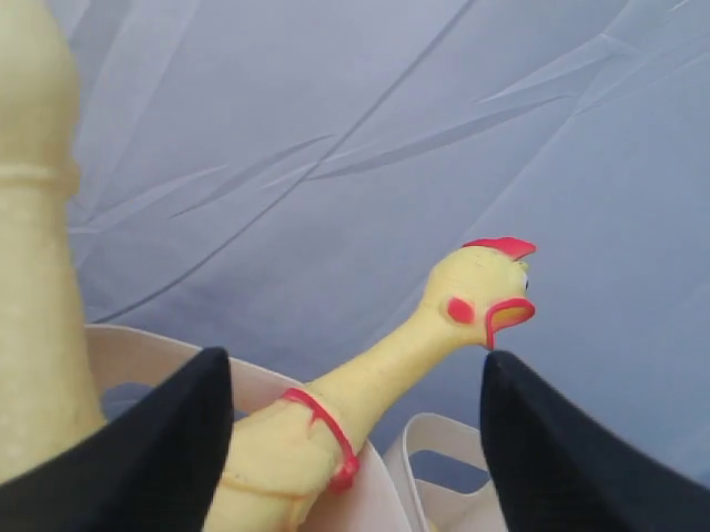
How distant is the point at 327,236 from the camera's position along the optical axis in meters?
0.432

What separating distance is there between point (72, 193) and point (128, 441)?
0.081 m

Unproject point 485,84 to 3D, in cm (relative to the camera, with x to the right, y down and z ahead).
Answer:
(9.2, -11.0, 38.5)

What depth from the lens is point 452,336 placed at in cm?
28.2

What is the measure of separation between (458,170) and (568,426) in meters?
0.346

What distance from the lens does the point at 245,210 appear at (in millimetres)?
409

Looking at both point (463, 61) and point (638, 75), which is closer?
point (463, 61)

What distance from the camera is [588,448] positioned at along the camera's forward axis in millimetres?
80

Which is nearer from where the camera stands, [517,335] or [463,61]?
[463,61]

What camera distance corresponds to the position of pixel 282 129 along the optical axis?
0.379m

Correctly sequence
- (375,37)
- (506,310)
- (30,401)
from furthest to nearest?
(375,37) > (506,310) > (30,401)

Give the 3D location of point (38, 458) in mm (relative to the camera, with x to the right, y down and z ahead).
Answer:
(-69, 48, 121)

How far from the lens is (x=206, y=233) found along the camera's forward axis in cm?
41.5

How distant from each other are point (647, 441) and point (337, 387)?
1.837 ft

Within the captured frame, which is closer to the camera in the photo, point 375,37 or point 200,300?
point 375,37

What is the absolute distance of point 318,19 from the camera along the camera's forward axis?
345 mm

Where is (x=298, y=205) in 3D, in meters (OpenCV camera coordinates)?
(-0.041, -0.027, 0.413)

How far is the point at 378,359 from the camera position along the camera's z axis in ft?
0.898

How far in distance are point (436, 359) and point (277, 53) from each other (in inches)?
8.46

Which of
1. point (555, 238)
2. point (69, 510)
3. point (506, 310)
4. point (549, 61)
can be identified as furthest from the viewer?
point (555, 238)

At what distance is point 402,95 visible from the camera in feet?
1.242

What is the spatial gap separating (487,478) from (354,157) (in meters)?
0.254

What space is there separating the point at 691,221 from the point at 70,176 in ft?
1.684
